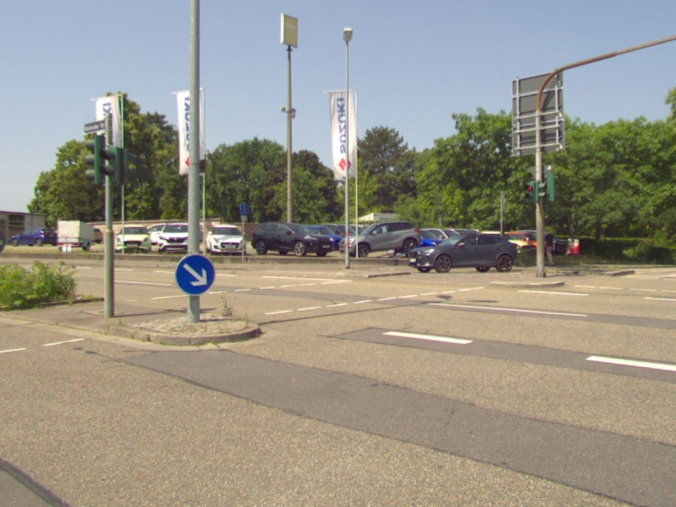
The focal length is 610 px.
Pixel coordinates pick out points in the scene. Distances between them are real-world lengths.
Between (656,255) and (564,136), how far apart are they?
3127 cm

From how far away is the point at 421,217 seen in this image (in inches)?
1969

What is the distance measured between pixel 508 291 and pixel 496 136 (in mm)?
17817

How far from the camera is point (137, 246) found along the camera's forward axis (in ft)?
103

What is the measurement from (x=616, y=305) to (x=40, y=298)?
447 inches

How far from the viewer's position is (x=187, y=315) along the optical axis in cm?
1098

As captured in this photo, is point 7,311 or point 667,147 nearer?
point 7,311

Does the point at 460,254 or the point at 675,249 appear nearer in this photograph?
the point at 460,254

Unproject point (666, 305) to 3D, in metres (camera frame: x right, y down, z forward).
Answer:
(6.32, 0.97, 11.67)

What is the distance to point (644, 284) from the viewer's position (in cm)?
1641

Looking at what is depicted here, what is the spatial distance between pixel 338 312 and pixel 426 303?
2.38 meters

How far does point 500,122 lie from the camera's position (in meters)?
30.4

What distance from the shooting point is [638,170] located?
36425 mm

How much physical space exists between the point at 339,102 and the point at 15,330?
21.3 meters

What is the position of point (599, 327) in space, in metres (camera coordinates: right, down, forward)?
(3.90, 1.06, 9.10)

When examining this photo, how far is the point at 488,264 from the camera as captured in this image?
920 inches

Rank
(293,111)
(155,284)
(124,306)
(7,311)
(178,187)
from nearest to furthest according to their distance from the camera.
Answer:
(7,311), (124,306), (155,284), (293,111), (178,187)

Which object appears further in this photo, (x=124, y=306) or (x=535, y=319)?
(x=124, y=306)

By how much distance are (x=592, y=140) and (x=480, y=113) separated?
10.9 metres

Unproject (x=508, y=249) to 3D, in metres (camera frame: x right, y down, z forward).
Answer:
(6.63, -0.15, 23.58)

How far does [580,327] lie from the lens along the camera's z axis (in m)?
9.10

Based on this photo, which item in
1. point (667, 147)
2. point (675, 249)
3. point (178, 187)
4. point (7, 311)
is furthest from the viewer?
point (178, 187)

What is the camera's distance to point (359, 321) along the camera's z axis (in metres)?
9.98
